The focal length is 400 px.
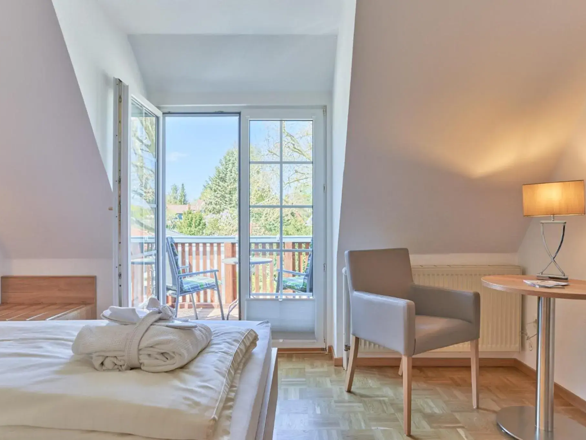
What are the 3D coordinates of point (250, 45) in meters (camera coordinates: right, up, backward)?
(-0.30, 1.24, -2.84)

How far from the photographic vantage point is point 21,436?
909 millimetres

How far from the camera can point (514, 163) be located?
247 centimetres

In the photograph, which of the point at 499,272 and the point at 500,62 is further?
the point at 499,272

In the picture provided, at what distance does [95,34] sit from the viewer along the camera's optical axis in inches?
92.0

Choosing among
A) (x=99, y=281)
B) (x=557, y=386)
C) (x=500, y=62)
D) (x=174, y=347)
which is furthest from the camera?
(x=99, y=281)

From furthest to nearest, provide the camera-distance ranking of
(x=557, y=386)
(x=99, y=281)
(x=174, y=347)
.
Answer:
(x=99, y=281), (x=557, y=386), (x=174, y=347)

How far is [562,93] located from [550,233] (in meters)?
0.88

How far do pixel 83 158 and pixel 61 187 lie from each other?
31cm

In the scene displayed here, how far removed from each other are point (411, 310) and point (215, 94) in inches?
85.3

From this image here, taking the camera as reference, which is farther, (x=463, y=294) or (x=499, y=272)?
(x=499, y=272)

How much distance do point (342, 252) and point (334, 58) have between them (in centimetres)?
141

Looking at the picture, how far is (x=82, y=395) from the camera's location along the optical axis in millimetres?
972

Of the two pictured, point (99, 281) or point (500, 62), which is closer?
point (500, 62)

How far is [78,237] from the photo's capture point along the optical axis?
2.84 metres

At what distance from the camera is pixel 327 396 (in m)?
2.39

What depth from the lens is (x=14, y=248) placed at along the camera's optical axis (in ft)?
9.62

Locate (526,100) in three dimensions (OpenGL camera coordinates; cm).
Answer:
(127, 65, -217)

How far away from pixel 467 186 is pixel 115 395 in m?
2.32

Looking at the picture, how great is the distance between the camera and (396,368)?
2.88 metres

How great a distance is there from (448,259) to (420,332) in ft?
3.32

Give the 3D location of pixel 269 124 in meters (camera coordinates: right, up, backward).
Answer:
(-0.19, 0.75, -3.16)

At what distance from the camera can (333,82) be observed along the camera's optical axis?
3017mm
